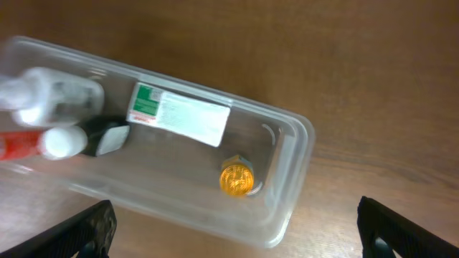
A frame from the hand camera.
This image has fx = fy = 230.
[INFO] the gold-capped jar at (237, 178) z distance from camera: 26.9 cm
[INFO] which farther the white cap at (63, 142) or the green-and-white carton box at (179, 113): the green-and-white carton box
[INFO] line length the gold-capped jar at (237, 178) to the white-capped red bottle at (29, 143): 22.2 cm
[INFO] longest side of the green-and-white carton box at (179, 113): 12.4 cm
